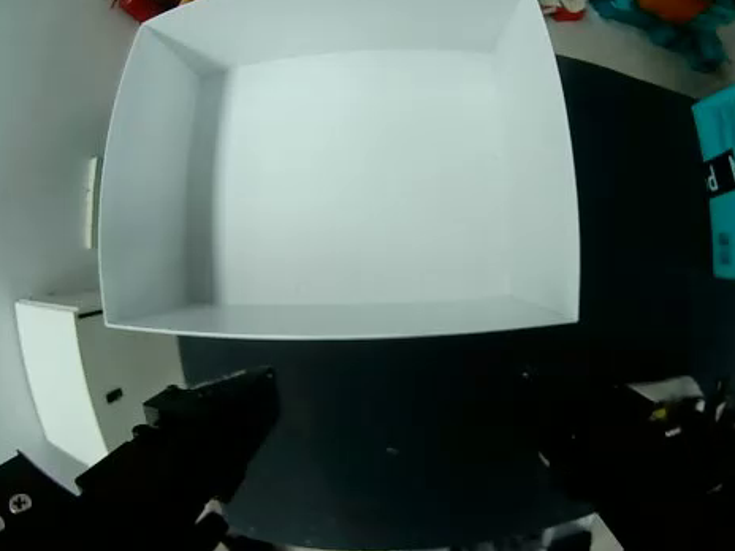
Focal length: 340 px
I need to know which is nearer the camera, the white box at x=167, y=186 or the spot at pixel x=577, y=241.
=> The spot at pixel x=577, y=241
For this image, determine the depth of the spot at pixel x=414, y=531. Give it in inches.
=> ~14.4in
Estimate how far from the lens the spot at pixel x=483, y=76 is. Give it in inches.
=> ~12.5in
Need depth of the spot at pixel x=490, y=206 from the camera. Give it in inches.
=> ~13.1in
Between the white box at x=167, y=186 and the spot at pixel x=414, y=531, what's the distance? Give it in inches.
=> ~21.2in
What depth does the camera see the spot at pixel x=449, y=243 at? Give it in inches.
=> ~13.3in
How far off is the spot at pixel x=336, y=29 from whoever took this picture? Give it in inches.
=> ~11.0in
